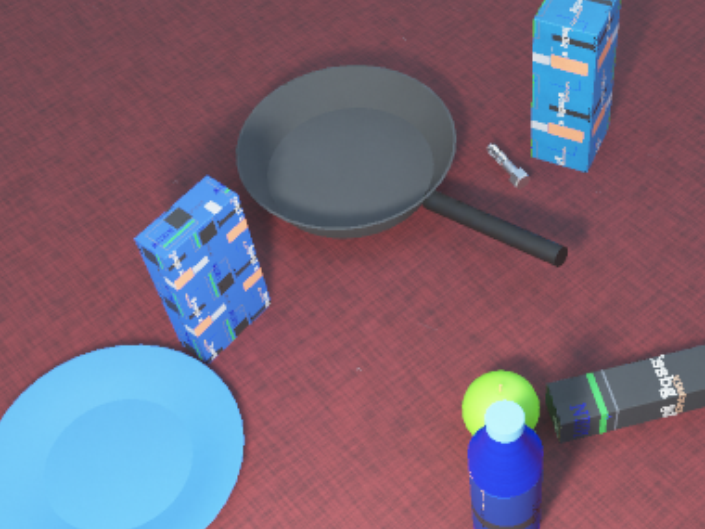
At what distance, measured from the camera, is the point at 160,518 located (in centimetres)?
106.4

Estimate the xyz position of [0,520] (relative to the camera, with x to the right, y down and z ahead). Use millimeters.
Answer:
(-318, 233, 1068)

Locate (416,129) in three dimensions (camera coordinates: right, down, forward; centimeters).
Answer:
(7.4, -15.4, 132.1)

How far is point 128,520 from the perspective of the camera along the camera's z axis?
106.9cm

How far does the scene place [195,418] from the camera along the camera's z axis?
44.13 inches

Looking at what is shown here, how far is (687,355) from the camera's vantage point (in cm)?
106.3

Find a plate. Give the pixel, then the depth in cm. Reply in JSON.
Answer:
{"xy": [112, 463], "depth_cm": 110.7}

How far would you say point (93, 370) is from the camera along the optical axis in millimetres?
1159

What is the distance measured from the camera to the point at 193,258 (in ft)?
3.48

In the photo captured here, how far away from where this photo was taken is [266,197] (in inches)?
49.82

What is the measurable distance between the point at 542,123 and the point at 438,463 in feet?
1.29

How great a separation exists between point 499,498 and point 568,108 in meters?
0.46

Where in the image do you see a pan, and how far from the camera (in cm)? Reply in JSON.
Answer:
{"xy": [360, 158], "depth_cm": 130.3}

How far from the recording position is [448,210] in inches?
46.86

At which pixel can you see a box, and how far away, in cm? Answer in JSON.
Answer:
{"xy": [650, 388], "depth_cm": 104.6}
